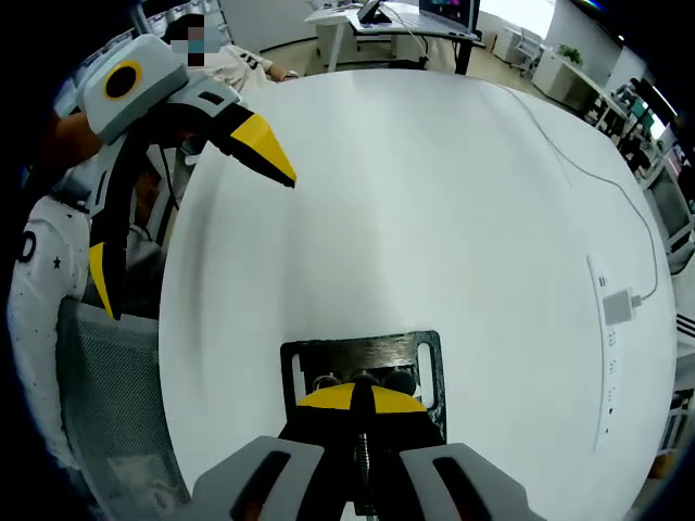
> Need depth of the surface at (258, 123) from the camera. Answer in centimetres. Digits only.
9.5
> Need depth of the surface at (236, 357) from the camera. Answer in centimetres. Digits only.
18.9
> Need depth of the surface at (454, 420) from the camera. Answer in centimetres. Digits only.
16.2
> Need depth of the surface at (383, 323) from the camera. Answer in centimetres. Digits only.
19.2
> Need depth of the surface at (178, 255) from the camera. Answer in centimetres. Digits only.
22.7
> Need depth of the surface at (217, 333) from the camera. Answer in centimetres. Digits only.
19.6
